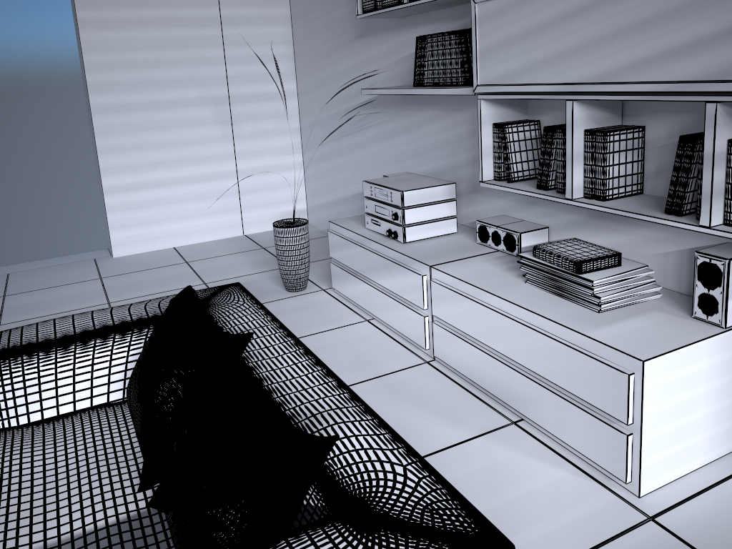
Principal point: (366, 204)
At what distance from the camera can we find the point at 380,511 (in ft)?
3.69

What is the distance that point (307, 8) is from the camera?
5.02 meters

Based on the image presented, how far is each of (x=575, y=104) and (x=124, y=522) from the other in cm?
191

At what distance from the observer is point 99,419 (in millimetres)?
1988

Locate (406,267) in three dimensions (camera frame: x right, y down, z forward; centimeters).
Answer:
(19, 30, 297)

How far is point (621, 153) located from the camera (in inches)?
90.3

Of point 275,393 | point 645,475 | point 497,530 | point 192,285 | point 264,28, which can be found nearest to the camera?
point 497,530

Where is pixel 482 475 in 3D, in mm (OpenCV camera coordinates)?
(381, 888, 2068)

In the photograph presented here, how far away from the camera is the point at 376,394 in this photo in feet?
8.60

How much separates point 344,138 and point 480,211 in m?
1.69

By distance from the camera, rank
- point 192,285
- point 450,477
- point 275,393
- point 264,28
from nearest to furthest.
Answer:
point 275,393 < point 450,477 < point 192,285 < point 264,28

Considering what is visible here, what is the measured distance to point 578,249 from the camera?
2396mm

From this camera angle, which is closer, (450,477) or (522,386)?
(450,477)

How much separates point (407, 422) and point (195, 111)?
350 centimetres

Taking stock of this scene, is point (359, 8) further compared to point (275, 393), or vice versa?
point (359, 8)

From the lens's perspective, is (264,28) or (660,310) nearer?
(660,310)

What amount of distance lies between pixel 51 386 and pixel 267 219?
3.56m

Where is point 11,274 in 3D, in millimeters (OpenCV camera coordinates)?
(-2653, 526, 4709)

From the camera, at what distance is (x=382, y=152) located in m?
4.24

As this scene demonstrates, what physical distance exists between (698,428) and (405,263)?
1.41 meters

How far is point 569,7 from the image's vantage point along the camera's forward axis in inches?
86.7

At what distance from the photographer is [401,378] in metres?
2.75

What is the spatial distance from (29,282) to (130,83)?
163 cm
